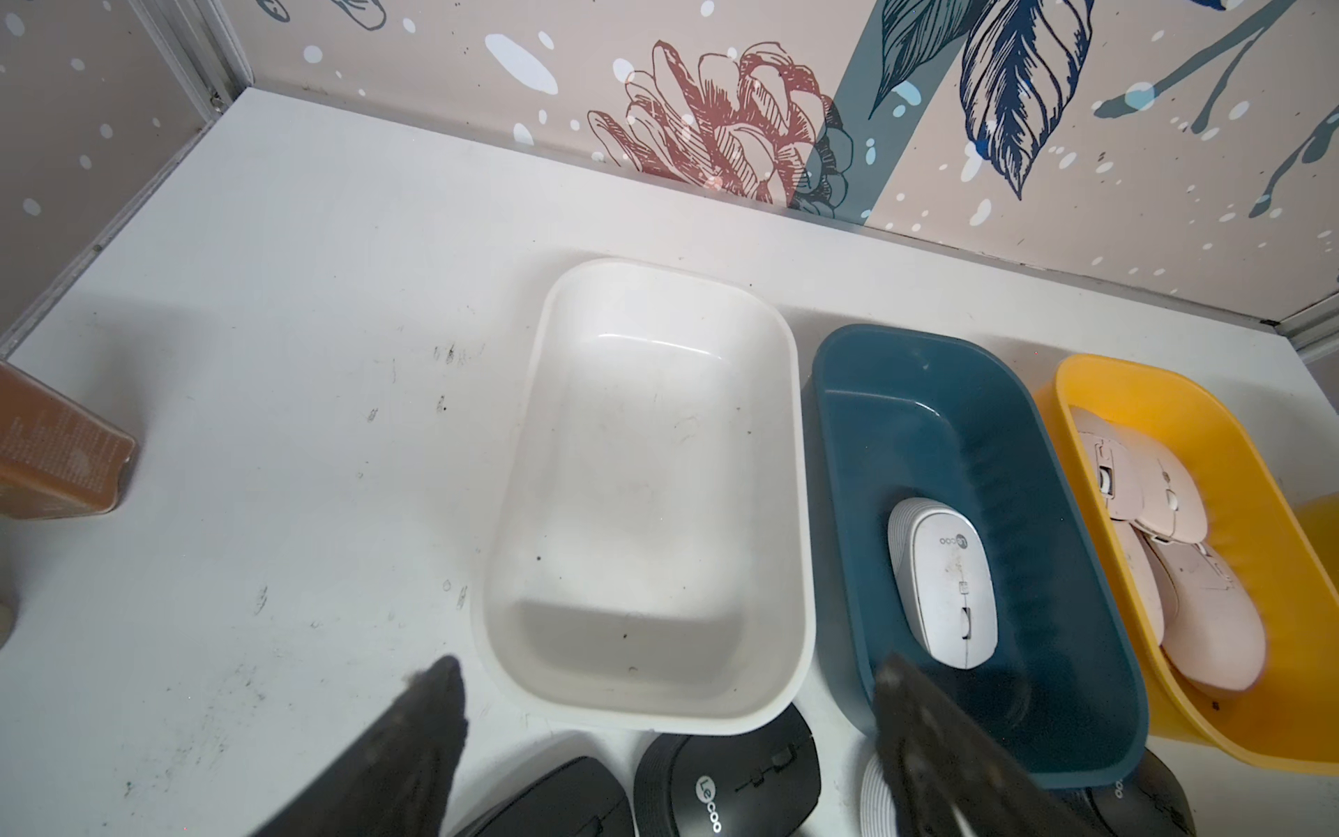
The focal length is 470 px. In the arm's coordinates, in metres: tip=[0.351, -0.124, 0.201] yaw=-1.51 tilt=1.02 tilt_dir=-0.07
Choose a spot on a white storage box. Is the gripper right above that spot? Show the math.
White storage box: at (644, 605)
Where the gripper would land: (600, 691)
Error right in the picture ≈ 0.028 m
Error up in the picture ≈ 0.042 m
Picture right, in the arm's axes = (cos(yaw), sin(yaw)) = (cos(-1.51), sin(-1.51)) = (0.061, -0.998)
Picture up, in the arm's axes = (-sin(yaw), cos(yaw)) = (0.998, 0.061)
Move = error right × picture right + error up × picture up = 0.028 × (0.061, -0.998) + 0.042 × (0.998, 0.061) = (0.044, -0.025) m
New position = tip + move = (0.351, -0.124) + (0.044, -0.025) = (0.395, -0.149) m
Distance to move = √(0.044² + (-0.025)²) = 0.051 m
Lined up (within 0.02 m)? 0.051 ≥ 0.02, so no
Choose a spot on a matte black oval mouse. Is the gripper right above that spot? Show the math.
Matte black oval mouse: at (1141, 806)
Where the gripper would land: (600, 691)
Error right in the picture ≈ 0.297 m
Error up in the picture ≈ -0.049 m
Picture right, in the arm's axes = (cos(yaw), sin(yaw)) = (cos(-1.51), sin(-1.51)) = (0.061, -0.998)
Picture up, in the arm's axes = (-sin(yaw), cos(yaw)) = (0.998, 0.061)
Move = error right × picture right + error up × picture up = 0.297 × (0.061, -0.998) + (-0.049) × (0.998, 0.061) = (-0.031, -0.299) m
New position = tip + move = (0.351, -0.124) + (-0.031, -0.299) = (0.320, -0.423) m
Distance to move = √((-0.031)² + (-0.299)²) = 0.301 m
Lined up (within 0.02 m)? 0.301 ≥ 0.02, so no
